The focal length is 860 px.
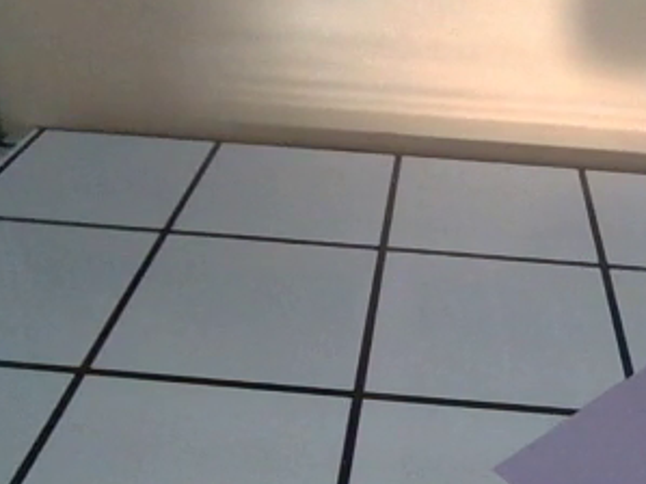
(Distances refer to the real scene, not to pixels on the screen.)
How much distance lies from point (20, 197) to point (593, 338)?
0.283 m

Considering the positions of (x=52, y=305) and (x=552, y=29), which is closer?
(x=52, y=305)

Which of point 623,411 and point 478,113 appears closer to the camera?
point 623,411

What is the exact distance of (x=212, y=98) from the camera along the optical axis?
1.705 feet

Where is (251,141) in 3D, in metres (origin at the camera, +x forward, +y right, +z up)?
(0.530, -0.042, 0.061)

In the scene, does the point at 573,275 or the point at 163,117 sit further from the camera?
the point at 163,117

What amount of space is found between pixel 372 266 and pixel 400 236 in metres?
0.030

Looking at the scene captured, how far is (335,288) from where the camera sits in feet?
1.197

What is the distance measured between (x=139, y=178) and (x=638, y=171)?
0.278 metres

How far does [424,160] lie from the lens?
0.471 m

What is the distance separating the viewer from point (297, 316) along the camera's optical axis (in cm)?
34.8

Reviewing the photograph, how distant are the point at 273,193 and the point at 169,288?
9.4cm

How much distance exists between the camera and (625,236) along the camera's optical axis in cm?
40.1

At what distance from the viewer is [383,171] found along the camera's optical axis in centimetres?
46.0

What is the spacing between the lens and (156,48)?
51.2 cm

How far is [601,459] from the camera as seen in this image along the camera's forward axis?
0.275 m

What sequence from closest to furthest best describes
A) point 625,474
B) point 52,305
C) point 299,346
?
point 625,474, point 299,346, point 52,305

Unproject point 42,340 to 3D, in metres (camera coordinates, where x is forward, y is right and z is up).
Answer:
(0.336, -0.106, -0.038)

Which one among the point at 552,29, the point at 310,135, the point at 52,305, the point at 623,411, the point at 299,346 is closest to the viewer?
the point at 623,411

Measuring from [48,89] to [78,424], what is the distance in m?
0.294

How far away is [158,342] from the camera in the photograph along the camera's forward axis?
1.098 ft

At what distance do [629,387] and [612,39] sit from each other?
233 mm

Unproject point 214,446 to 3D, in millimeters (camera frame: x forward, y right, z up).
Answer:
(285, -35, -68)
